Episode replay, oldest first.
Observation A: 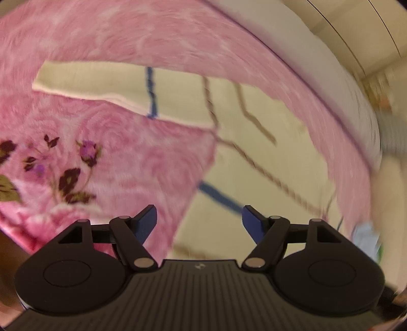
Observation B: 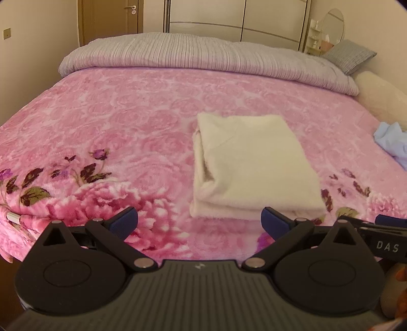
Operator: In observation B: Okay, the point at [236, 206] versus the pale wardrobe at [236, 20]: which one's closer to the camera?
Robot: The closer one is the point at [236, 206].
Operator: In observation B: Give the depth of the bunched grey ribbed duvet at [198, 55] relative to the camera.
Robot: It's about 0.874 m away.
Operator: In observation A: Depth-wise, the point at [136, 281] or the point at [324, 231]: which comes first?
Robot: The point at [136, 281], it seems.
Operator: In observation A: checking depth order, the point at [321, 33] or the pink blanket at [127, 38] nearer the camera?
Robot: The pink blanket at [127, 38] is closer to the camera.
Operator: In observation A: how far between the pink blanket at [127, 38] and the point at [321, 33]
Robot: That's roughly 1.991 m.
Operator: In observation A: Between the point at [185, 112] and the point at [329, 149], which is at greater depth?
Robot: The point at [329, 149], it's more distant.
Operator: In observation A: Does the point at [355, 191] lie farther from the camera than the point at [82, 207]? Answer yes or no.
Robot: Yes
